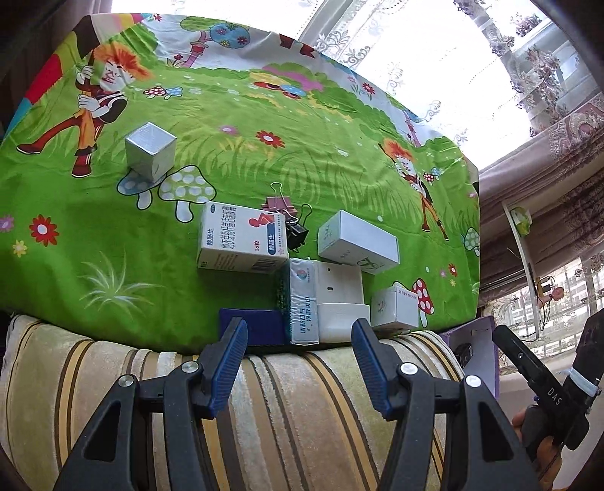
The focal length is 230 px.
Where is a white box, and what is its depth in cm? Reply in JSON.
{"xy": [347, 239], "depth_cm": 21.5}
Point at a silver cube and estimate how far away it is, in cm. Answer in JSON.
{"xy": [150, 145], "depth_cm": 15.6}
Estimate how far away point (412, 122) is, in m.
0.553
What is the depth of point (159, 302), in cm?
15.8
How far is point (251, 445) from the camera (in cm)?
9.6
